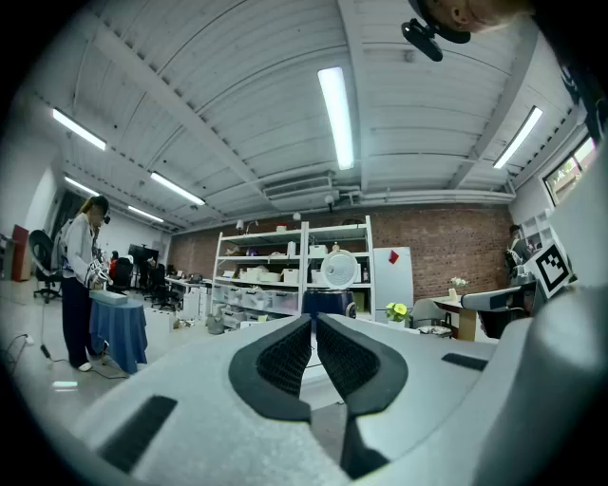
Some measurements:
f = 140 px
Which of the spot at pixel (347, 115) and the spot at pixel (351, 241) is the camera farther from?
spot at pixel (351, 241)

The spot at pixel (296, 190) — depth? Give it in metres. Round it.
2.4

Where along the depth axis is the spot at pixel (310, 136), counting from the camera? Give it in metres. Round it.
1.7

